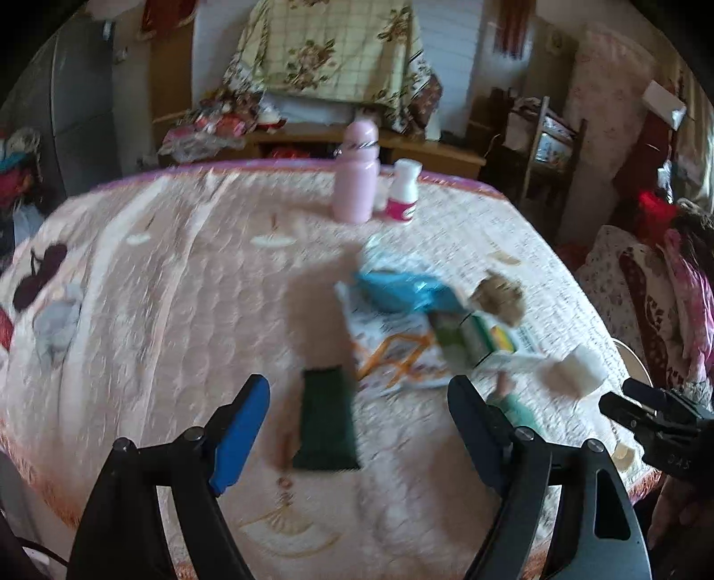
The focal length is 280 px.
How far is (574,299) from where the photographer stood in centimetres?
37.5

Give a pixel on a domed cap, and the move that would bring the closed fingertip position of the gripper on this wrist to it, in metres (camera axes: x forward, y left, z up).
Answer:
(361,134), offset (0.205, -0.008, 0.281)

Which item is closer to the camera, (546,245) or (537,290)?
(537,290)

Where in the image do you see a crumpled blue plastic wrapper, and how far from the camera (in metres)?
(404,292), 0.245 metres

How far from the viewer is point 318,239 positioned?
395 mm

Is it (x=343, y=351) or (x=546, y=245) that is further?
(x=546, y=245)

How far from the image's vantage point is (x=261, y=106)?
3.672 feet

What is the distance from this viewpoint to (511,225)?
53.9 centimetres

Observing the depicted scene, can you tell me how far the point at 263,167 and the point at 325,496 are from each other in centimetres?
71.0

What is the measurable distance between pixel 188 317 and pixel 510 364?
1.134ft

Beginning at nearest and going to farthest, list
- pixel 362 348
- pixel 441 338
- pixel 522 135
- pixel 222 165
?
pixel 362 348 → pixel 441 338 → pixel 222 165 → pixel 522 135

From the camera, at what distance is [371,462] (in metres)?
0.191

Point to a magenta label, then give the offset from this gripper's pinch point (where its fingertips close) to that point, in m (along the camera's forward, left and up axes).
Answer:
(400, 211), offset (0.300, -0.073, 0.191)

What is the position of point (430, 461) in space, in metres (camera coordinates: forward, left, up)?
(0.193, -0.061, -0.128)

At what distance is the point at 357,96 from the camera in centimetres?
118.5

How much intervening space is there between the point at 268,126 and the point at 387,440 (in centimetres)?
151.2

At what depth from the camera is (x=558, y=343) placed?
0.980 ft

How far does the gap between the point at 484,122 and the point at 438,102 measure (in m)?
0.340

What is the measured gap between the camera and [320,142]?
1266 millimetres

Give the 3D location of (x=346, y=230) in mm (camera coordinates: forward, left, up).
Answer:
(421, 16, 119)

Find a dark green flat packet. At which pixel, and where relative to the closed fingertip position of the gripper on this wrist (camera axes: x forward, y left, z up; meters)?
[328, 420], offset (0.060, 0.021, -0.050)

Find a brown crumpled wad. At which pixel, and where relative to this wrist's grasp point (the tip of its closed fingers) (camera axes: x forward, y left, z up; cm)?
[500, 297], offset (11.8, -14.4, 4.4)
